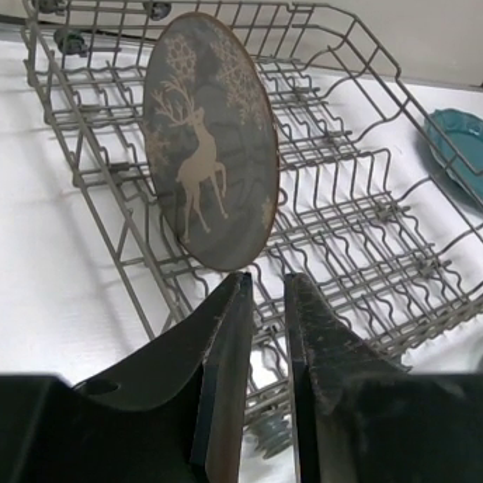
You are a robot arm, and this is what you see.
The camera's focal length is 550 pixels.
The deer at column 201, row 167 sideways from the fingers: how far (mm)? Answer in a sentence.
The left/right gap between the gripper fingers and the deer at column 201, row 167 measures 64 millimetres to the left.

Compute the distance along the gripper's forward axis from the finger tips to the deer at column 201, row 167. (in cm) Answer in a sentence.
Counting only the direction the gripper points, the deer at column 201, row 167 is ahead of the jaw tips by 23.8 centimetres.

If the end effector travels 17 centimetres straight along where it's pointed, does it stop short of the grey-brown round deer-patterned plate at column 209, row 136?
Yes.

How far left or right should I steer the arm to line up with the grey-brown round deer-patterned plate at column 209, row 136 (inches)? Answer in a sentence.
The lateral move that lines the hand up with the grey-brown round deer-patterned plate at column 209, row 136 is 2.2 inches to the left.

